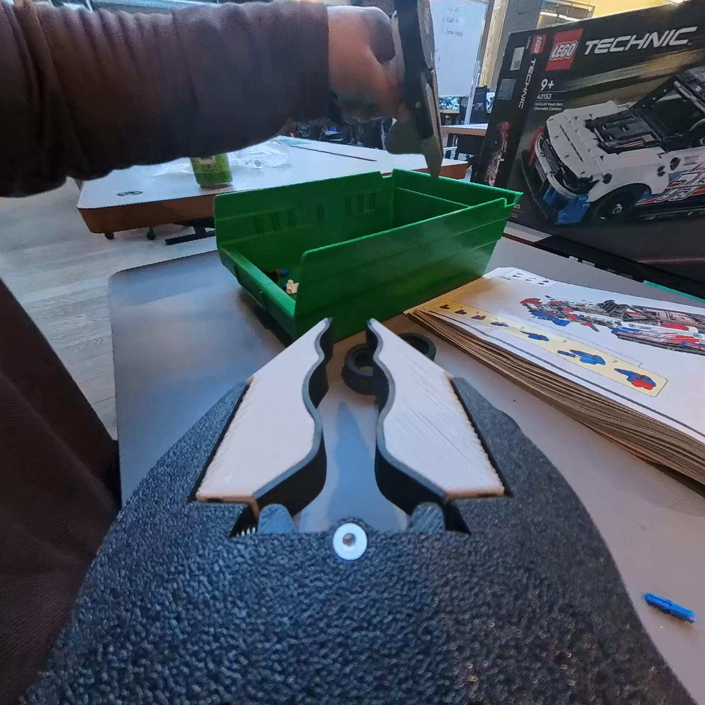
For this image, determine the depth of the open instruction booklet near (572, 343). [cm] No need to be exact.
Answer: Approx. 24 centimeters
Estimate the camera's range to the blue pin near (669, 607). [cm] No need to be exact.
Answer: Approx. 14 centimeters
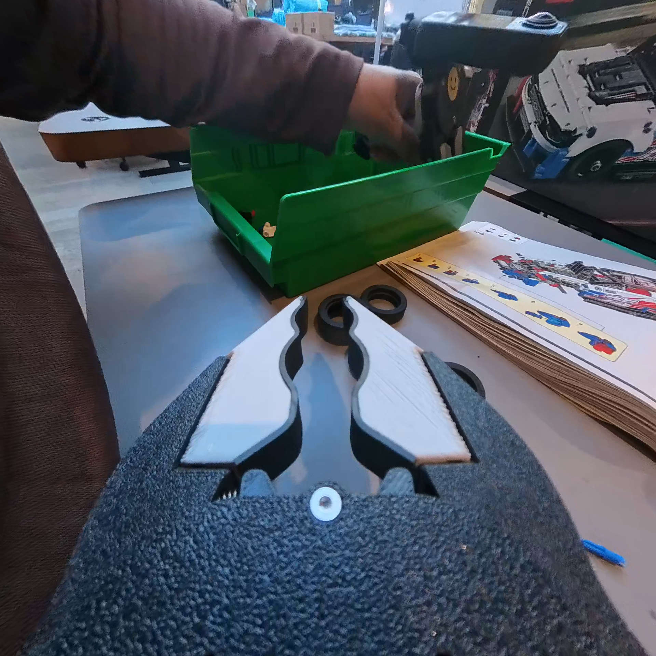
For this image, determine the depth of the bin near (372, 220). [cm] No need to be exact.
Answer: Approx. 25 centimeters
Estimate the camera's range to pixel (246, 71). [cm] No need to be exact.
Answer: Approx. 25 centimeters
